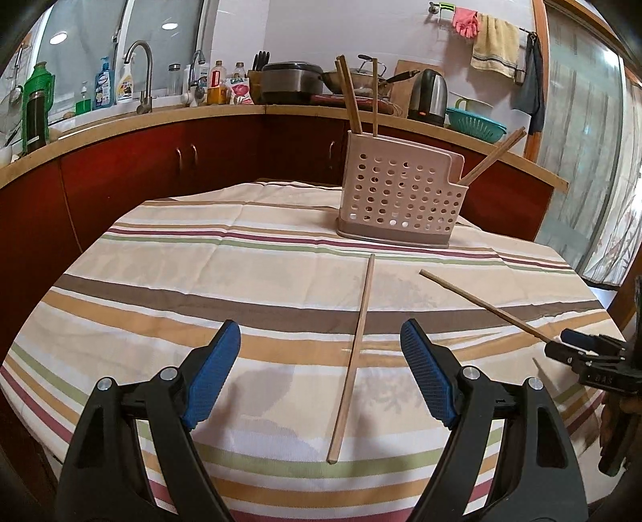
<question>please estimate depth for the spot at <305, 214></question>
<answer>Approximately 40.6 centimeters</answer>
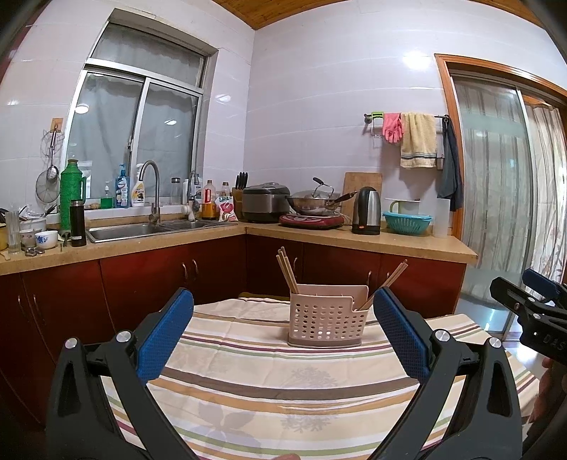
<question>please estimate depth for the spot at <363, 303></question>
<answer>Approximately 49.1 centimeters</answer>
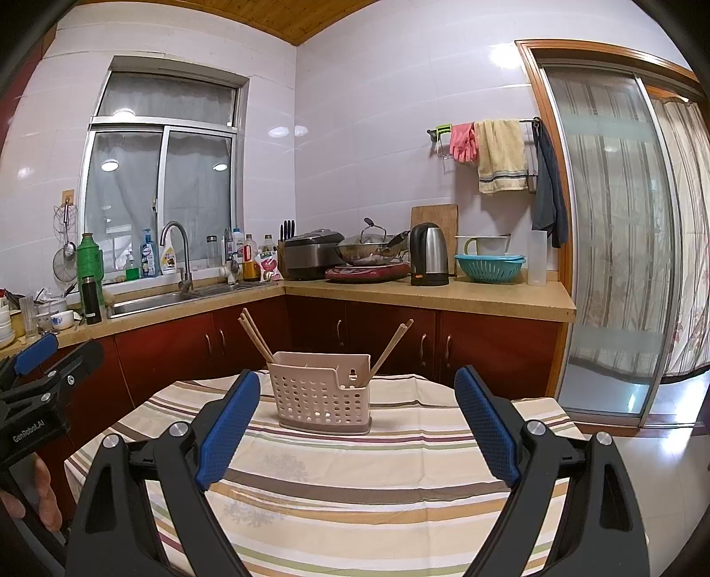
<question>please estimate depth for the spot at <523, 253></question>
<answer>Approximately 106.0 centimeters</answer>
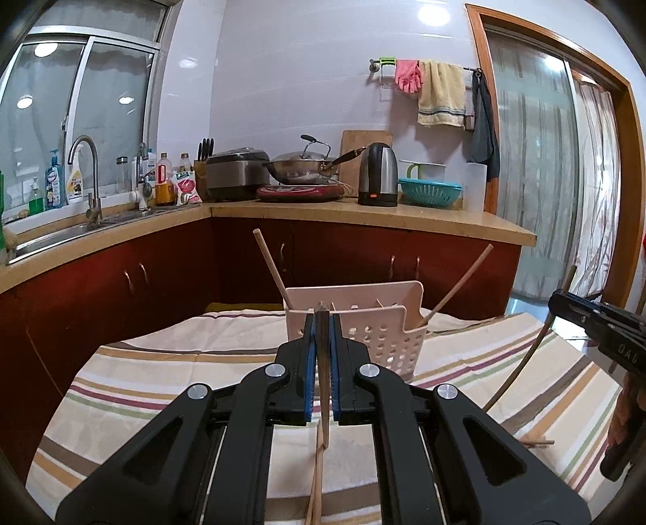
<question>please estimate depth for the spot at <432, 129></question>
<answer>Approximately 102.3 centimeters</answer>
